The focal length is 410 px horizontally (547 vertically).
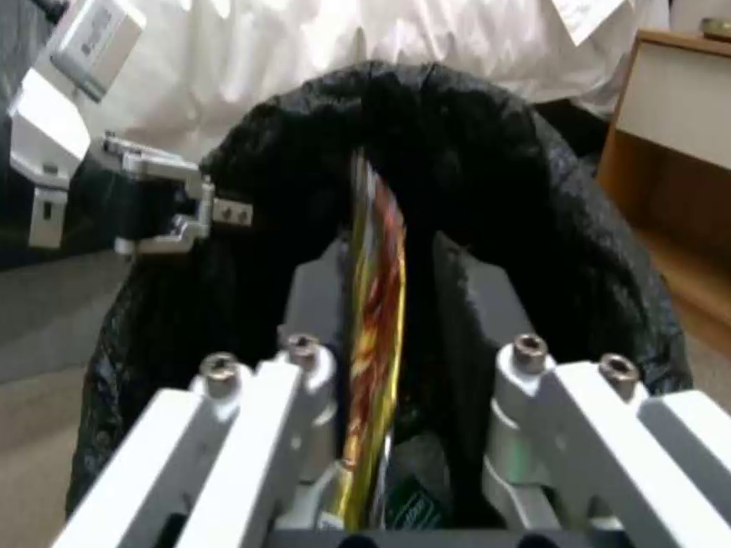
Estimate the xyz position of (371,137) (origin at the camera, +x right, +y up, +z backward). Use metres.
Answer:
(0.004, 0.067, -0.267)

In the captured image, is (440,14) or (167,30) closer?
(167,30)

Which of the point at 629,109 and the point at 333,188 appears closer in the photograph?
the point at 333,188

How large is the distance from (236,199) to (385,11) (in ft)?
1.38

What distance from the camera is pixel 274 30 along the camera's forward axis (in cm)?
50.1

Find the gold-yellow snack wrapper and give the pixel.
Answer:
(375,316)

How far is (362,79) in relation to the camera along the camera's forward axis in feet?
0.82

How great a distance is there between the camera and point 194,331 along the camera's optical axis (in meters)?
0.27

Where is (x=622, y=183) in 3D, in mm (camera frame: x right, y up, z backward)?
(665, 175, -1052)

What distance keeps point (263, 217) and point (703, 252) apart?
3.875 feet

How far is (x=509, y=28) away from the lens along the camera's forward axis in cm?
72.0

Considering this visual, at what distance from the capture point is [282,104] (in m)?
0.26

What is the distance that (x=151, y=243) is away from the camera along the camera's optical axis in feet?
0.71

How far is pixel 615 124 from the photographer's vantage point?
956 millimetres

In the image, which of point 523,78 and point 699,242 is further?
point 699,242

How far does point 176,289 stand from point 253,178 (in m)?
0.07

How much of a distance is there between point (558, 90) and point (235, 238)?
30.60 inches

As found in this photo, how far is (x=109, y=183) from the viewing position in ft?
0.66
